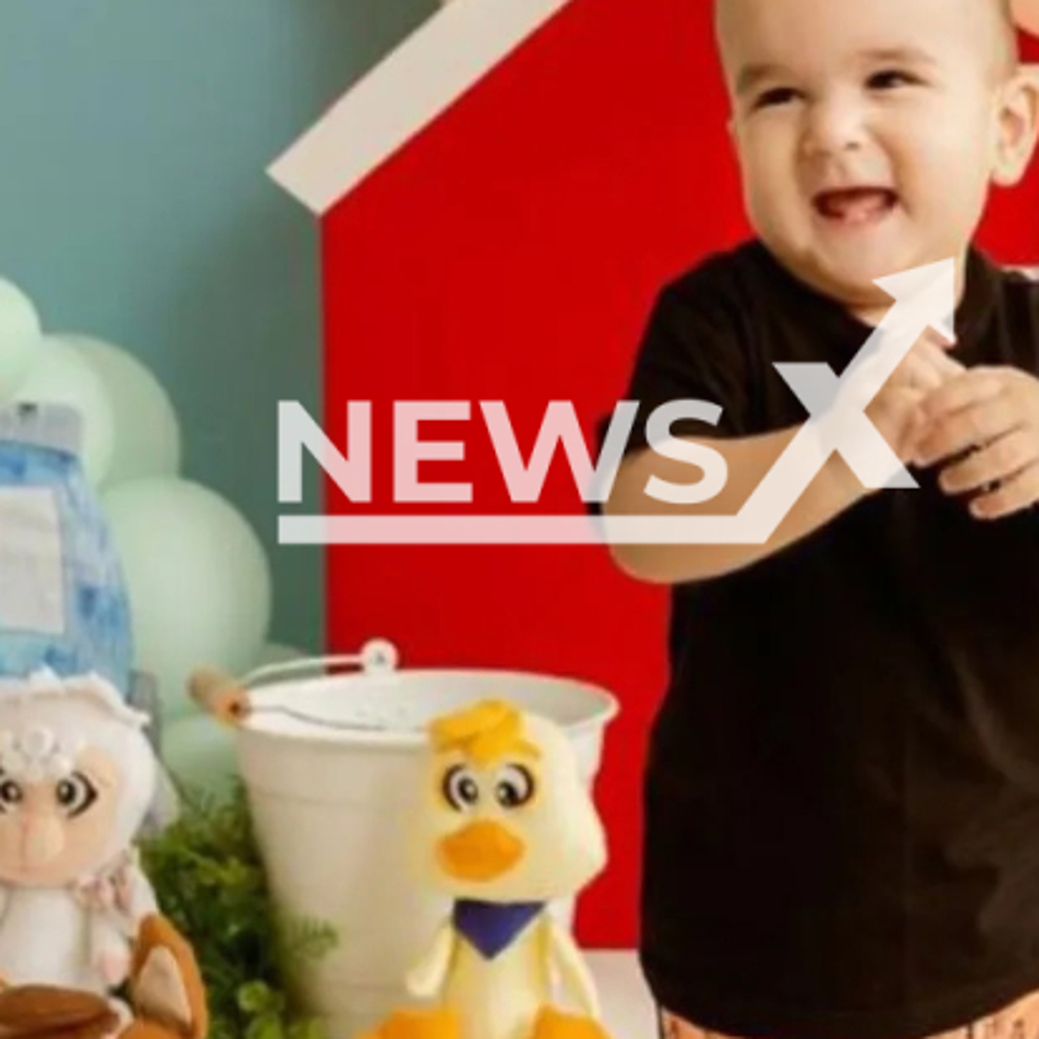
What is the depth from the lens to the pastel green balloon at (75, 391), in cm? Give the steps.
Opposite edges: (47, 335), (97, 489)
Physical span parallel to the image plane ~ 13.1 cm
Span in pixels = sqrt((97 - 47)**2 + (489 - 335)**2) = 162 px
Focal length ~ 2310 px
Distance from the camera = focal length * physical span / span in pixels = 2310 * 13.1 / 162 = 186.8 cm
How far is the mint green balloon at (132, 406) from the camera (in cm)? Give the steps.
Opposite edges: (85, 334), (126, 480)
Physical span parallel to the image plane ~ 13.0 cm
Span in pixels = sqrt((126 - 85)**2 + (480 - 334)**2) = 152 px
Distance from the camera = focal length * physical span / span in pixels = 2310 * 13.0 / 152 = 197.6 cm
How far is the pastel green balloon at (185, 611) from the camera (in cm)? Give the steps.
Opposite edges: (137, 479), (185, 712)
Physical span parallel to the image plane ~ 19.1 cm
Span in pixels = sqrt((185 - 137)**2 + (712 - 479)**2) = 238 px
Distance from the camera = focal length * physical span / span in pixels = 2310 * 19.1 / 238 = 185.4 cm
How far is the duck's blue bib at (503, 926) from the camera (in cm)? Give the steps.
Opposite edges: (452, 909), (542, 912)
Physical span parallel to the image plane ~ 5.8 cm
Span in pixels = sqrt((542 - 452)**2 + (912 - 909)**2) = 90 px
Distance from the camera = focal length * physical span / span in pixels = 2310 * 5.8 / 90 = 148.9 cm
